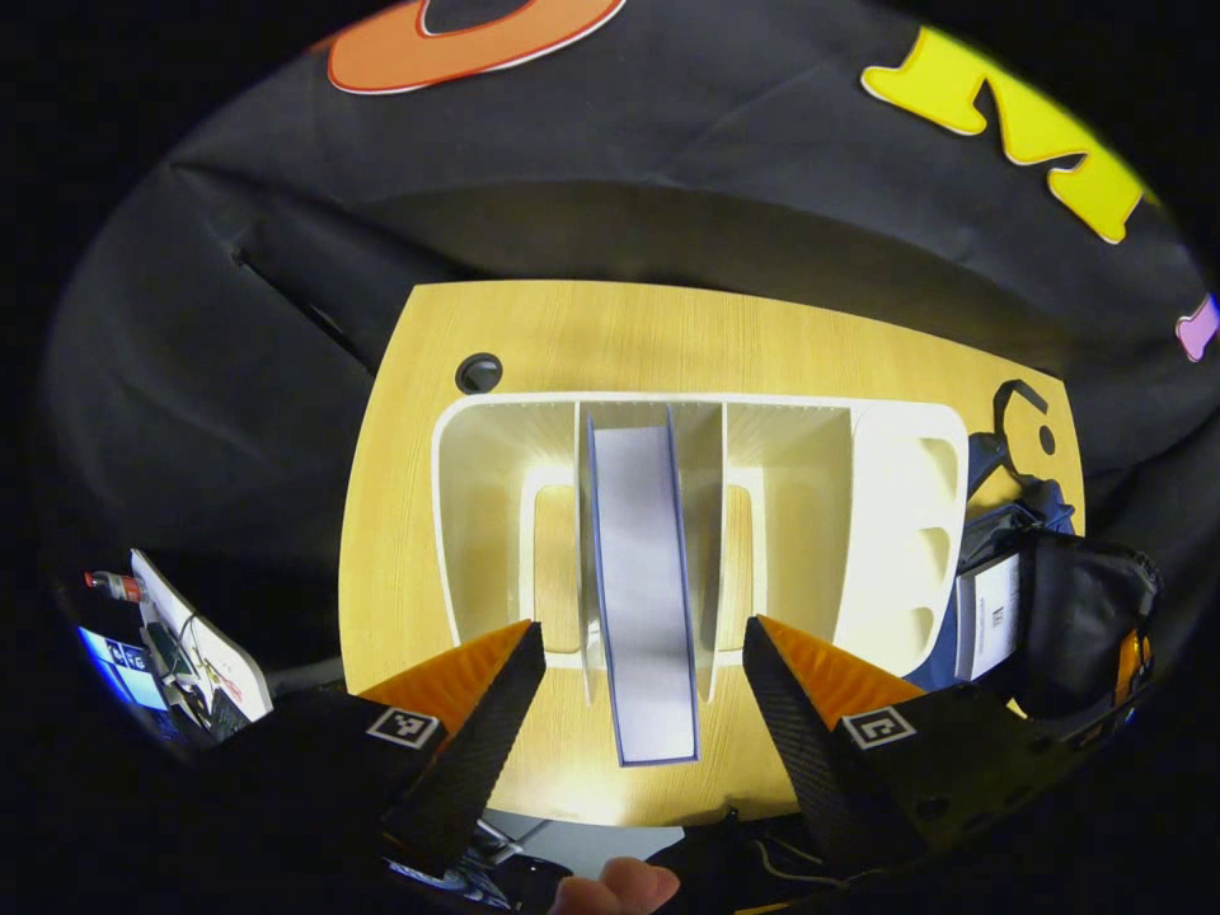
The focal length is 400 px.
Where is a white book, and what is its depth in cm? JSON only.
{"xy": [632, 481], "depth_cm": 15.1}
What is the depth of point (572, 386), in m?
0.406
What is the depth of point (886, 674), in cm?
8.8
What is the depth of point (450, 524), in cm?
22.0
